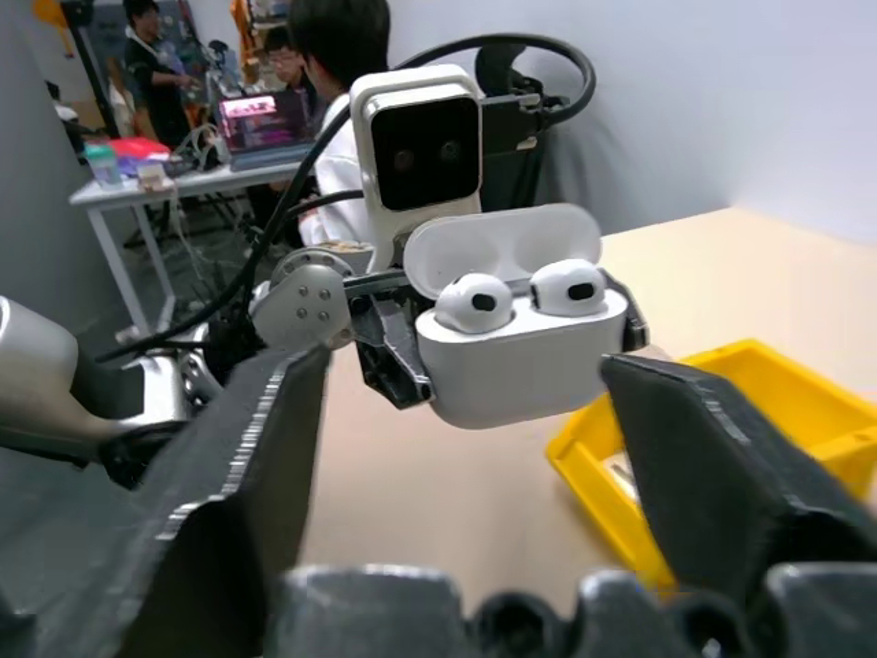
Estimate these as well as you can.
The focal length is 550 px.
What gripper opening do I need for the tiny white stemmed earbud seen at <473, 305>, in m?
0.017 metres

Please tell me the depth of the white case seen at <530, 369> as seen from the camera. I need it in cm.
12.8 centimetres

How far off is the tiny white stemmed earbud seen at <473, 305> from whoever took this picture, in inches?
4.9 inches

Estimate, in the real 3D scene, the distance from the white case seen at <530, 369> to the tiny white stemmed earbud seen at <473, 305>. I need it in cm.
2.1 centimetres

